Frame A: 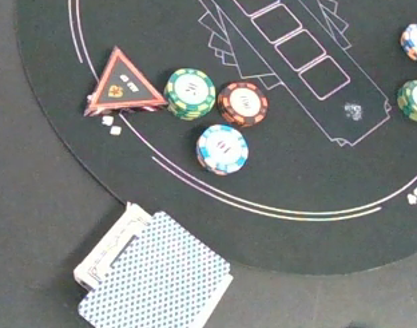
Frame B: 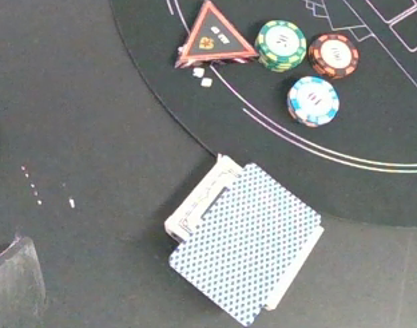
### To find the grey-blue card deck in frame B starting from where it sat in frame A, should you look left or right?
right

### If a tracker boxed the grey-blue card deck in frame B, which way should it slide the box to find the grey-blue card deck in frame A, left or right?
left

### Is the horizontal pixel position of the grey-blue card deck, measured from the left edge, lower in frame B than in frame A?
no

